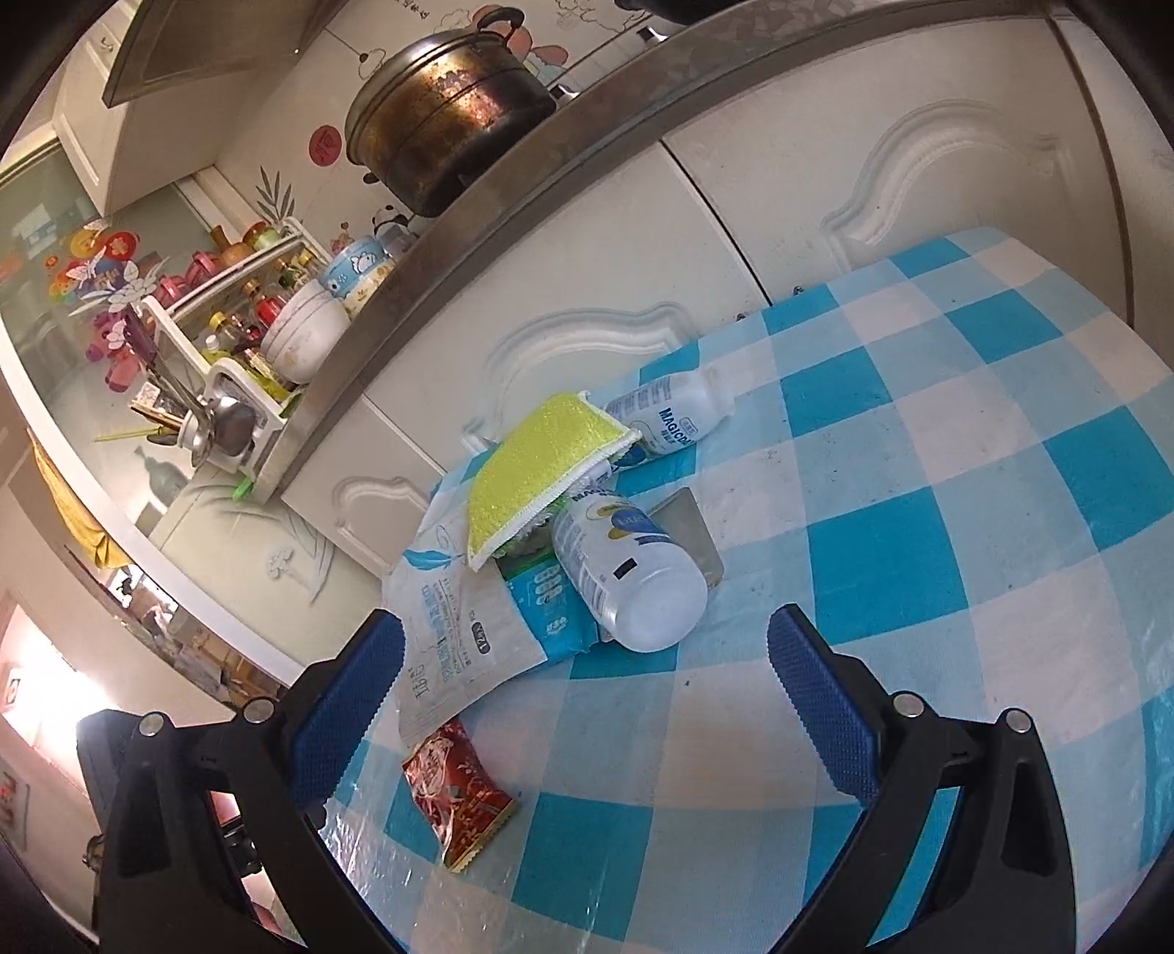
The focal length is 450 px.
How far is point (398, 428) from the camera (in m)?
0.501
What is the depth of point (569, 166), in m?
0.251
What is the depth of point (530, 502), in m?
0.192
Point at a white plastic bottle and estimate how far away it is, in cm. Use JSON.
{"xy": [646, 591], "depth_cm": 14.2}
